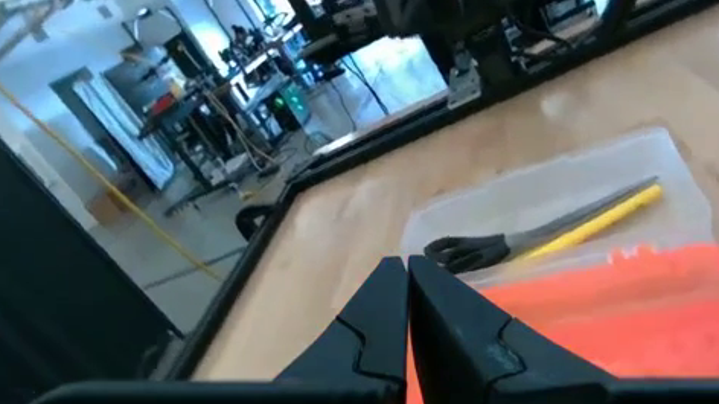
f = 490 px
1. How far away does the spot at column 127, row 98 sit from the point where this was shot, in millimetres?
4529
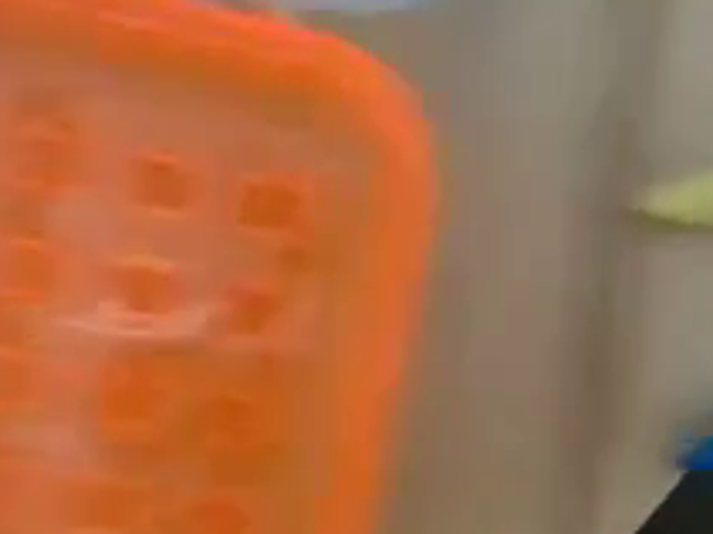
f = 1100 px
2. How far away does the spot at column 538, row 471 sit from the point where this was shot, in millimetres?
182
